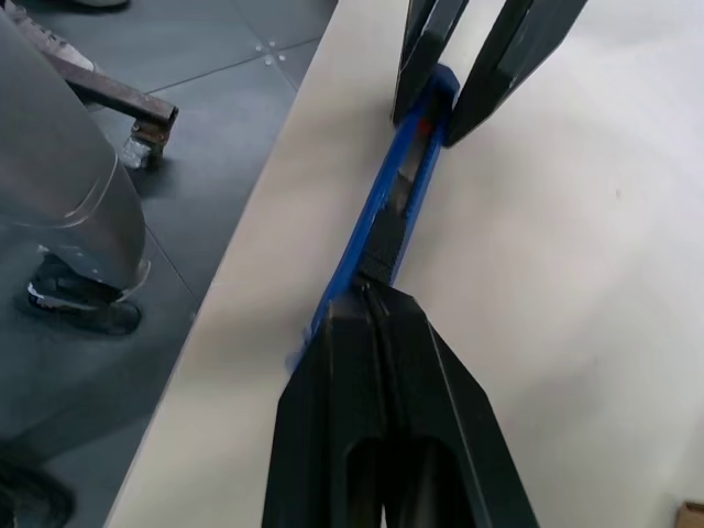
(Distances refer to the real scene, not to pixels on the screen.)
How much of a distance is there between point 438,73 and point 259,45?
3.242ft

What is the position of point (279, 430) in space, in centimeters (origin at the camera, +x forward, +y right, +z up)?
(6.0, -0.9, -2.4)

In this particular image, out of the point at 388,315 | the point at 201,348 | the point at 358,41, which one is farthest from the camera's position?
the point at 358,41

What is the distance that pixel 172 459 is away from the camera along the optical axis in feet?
0.31

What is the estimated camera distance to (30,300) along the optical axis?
0.67 metres

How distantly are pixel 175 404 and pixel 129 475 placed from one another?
0.055ft

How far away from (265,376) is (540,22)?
0.11 m

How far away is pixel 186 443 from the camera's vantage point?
97mm

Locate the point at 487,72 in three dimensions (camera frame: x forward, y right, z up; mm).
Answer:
(110, 37, 48)

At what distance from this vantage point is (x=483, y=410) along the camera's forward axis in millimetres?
62

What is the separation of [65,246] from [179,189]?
51.2 centimetres

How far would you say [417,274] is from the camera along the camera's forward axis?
0.418 feet

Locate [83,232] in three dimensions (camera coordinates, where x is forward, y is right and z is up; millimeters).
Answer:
(329, -198, 22)

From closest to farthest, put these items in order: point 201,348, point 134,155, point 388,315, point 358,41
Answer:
point 388,315
point 201,348
point 358,41
point 134,155

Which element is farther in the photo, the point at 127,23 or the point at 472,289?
the point at 127,23

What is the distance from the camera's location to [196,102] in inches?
35.08

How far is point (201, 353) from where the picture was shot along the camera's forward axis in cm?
10.3

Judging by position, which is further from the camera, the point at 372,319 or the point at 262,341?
the point at 262,341

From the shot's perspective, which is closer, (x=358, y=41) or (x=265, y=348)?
(x=265, y=348)

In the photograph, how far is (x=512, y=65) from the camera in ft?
0.35

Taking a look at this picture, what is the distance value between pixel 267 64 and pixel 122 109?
381mm

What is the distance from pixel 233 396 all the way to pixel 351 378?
0.167ft

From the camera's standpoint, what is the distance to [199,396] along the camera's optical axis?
10.1cm
